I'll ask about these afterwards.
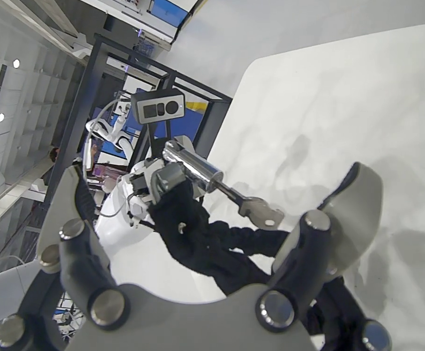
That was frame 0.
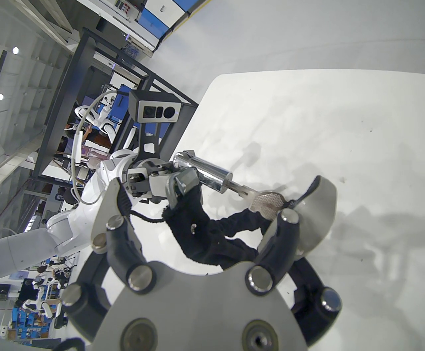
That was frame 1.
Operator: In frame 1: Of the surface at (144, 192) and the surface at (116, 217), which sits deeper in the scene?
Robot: I'd go with the surface at (144, 192).
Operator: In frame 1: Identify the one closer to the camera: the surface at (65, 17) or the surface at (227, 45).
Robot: The surface at (227, 45) sits closer.
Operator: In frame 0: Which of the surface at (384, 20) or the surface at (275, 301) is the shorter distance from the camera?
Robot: Going with the surface at (275, 301).
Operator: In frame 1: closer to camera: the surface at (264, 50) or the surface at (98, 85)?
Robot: Should be the surface at (264, 50).
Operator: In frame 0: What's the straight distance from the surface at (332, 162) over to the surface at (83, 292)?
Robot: roughly 35.5 cm
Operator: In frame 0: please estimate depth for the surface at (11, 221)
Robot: About 566.9 cm.
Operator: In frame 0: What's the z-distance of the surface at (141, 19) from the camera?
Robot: Roughly 447.9 cm from the viewpoint.
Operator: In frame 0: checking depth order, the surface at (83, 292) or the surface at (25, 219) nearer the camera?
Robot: That's the surface at (83, 292).
